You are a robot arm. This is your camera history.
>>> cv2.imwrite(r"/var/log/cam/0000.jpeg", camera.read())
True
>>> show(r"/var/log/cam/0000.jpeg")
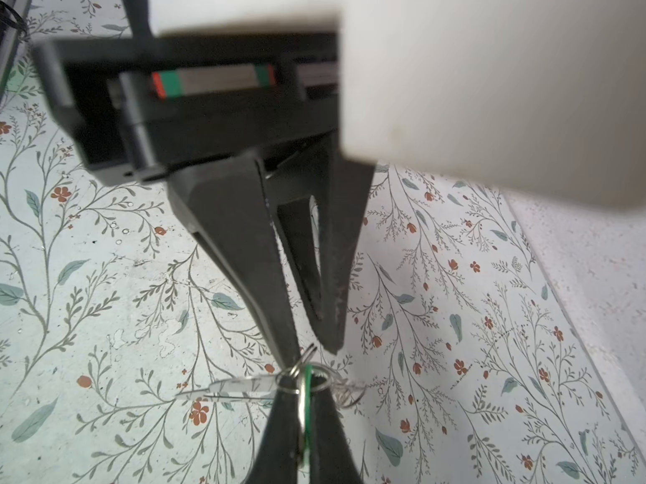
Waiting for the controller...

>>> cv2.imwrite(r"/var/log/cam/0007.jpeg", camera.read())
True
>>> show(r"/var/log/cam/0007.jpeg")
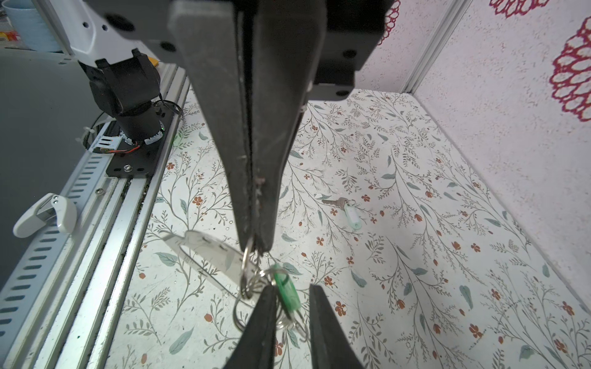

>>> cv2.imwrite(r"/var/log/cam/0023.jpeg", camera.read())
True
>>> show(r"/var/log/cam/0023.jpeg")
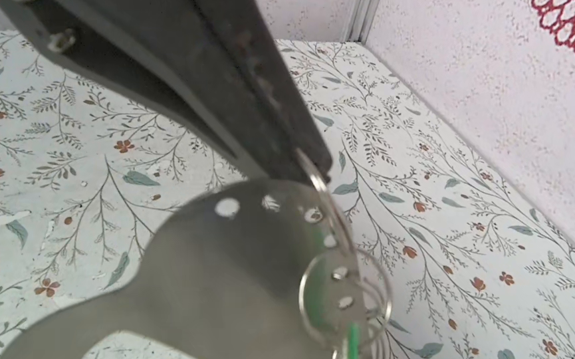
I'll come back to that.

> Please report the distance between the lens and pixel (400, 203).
About 501 mm.
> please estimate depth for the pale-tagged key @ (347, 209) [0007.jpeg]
About 385 mm.
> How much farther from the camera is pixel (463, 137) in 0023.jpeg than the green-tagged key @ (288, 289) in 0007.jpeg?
544 mm.
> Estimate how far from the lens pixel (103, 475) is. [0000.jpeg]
About 196 mm.
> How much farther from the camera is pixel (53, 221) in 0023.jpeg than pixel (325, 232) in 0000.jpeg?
295 mm.
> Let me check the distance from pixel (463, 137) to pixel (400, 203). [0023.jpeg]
About 215 mm.
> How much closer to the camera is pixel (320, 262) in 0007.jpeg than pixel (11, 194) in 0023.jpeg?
82 mm.
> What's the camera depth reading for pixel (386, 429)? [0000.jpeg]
About 284 mm.
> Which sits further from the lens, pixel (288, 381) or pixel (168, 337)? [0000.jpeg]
Pixel (168, 337).
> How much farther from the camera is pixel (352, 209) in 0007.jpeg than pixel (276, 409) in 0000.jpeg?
309 mm.
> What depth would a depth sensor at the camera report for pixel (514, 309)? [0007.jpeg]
About 326 mm.
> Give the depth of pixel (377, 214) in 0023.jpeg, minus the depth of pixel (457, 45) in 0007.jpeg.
-124 mm.
